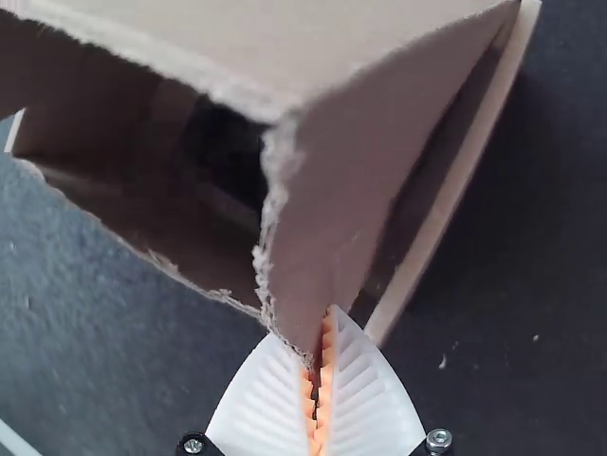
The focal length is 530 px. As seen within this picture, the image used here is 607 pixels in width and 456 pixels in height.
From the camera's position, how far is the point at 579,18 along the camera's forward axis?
0.196 m

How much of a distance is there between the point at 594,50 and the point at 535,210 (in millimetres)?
85

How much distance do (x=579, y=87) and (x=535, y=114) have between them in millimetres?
28

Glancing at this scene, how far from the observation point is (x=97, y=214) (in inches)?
7.44

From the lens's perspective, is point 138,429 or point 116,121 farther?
point 138,429

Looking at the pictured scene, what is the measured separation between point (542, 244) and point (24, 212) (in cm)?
31.2

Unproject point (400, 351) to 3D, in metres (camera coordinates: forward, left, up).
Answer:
(0.233, -0.041, -0.051)

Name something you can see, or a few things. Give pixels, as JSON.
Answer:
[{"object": "box", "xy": [124, 190]}]

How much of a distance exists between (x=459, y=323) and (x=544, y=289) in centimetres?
4.3

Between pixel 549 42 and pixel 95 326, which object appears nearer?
pixel 549 42

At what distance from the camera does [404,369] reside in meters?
0.232

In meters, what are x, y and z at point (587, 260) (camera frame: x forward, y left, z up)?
(0.204, -0.124, -0.010)

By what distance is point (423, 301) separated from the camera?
229 millimetres

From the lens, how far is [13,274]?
1.023 ft

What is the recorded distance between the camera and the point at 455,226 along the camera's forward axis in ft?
0.730

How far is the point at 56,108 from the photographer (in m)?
0.196

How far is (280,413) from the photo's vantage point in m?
0.115

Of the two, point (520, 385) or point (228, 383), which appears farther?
point (228, 383)
